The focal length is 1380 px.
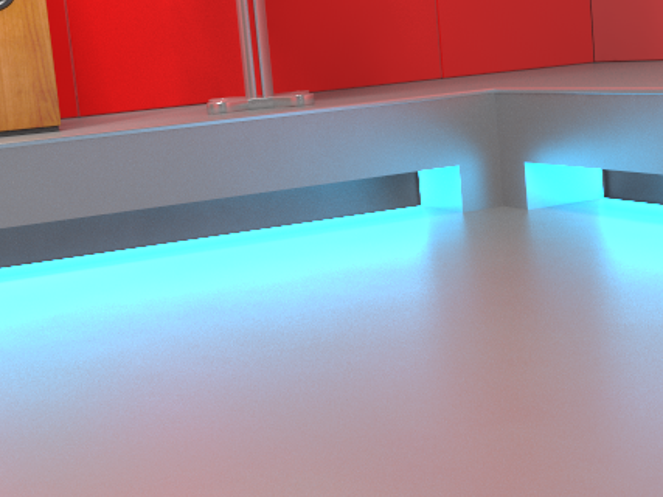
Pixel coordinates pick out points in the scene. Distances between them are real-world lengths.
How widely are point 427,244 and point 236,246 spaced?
0.42 meters

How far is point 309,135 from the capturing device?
2.75 meters

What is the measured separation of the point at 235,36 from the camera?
3.50 m

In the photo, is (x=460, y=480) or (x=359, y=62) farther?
(x=359, y=62)

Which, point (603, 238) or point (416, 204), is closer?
point (603, 238)

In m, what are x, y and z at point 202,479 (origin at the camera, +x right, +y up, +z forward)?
(-0.12, -0.21, 1.28)

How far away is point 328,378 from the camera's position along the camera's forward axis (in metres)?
1.61

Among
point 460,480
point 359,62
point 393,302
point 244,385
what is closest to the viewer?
point 460,480

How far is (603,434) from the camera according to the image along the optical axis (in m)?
1.30

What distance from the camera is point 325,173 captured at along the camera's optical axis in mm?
2773

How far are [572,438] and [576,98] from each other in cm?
144

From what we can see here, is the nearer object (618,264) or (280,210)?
(618,264)

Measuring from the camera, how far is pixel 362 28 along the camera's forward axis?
143 inches

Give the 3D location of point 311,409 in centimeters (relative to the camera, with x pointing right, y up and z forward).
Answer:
(-2, -17, 148)

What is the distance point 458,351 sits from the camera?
5.50 feet

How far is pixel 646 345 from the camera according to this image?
1.62 metres

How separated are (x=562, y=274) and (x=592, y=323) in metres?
0.36

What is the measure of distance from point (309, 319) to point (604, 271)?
0.48 m

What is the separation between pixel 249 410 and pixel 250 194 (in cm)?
146

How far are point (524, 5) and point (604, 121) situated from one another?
4.40 ft

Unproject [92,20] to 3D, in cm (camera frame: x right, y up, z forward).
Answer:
(-58, 55, 335)

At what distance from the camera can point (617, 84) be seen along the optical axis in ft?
8.79

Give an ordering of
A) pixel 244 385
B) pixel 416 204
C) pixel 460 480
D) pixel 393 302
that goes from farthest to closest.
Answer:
pixel 416 204, pixel 393 302, pixel 244 385, pixel 460 480
